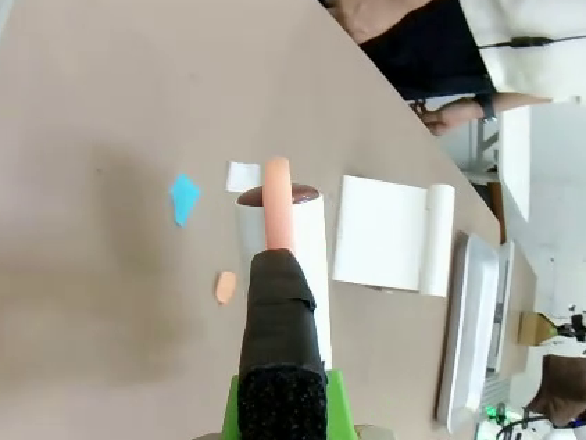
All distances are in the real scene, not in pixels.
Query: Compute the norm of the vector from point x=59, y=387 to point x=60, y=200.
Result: roughly 9.9 cm
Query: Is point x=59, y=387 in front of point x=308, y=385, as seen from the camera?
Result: no
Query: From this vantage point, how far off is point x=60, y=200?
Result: roughly 23.7 cm
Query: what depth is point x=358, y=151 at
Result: roughly 51.6 cm
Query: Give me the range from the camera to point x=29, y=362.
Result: roughly 22.1 cm
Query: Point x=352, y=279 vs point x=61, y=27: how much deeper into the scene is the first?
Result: roughly 24.2 cm
